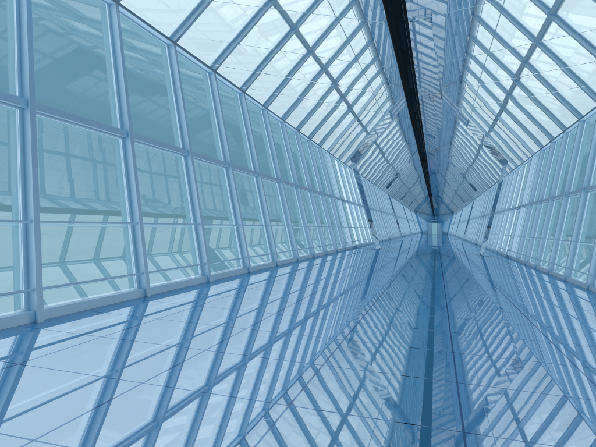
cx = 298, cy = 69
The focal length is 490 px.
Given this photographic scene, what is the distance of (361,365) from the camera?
3940mm

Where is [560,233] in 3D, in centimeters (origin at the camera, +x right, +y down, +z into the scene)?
(761, 473, 1428)

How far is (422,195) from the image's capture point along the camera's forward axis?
40.9m

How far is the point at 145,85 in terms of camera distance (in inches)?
1713

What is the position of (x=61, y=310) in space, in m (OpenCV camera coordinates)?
(-2.51, 2.55, 5.22)

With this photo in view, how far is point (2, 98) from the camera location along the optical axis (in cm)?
534

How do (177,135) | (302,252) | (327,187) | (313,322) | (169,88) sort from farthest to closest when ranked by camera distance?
(169,88), (177,135), (302,252), (327,187), (313,322)

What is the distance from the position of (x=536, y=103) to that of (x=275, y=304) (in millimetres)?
8519

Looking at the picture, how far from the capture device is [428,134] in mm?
13870

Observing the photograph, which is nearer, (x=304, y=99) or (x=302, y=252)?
(x=304, y=99)

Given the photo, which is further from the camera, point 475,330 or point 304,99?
point 304,99

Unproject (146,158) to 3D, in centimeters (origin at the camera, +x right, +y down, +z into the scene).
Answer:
(-1205, 704, 3915)

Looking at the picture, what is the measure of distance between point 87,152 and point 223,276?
38.6 metres

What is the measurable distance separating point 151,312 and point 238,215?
5.19 meters

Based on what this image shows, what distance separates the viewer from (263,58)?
9.62 m

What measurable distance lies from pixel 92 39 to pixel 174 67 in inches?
1683

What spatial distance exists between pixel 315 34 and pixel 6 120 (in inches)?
1970

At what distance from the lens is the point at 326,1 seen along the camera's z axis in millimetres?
6099

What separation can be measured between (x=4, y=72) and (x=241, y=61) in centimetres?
4868

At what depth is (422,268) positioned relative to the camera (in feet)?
45.4

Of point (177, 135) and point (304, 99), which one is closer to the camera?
point (304, 99)

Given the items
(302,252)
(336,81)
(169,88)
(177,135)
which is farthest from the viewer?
(169,88)

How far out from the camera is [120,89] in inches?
307
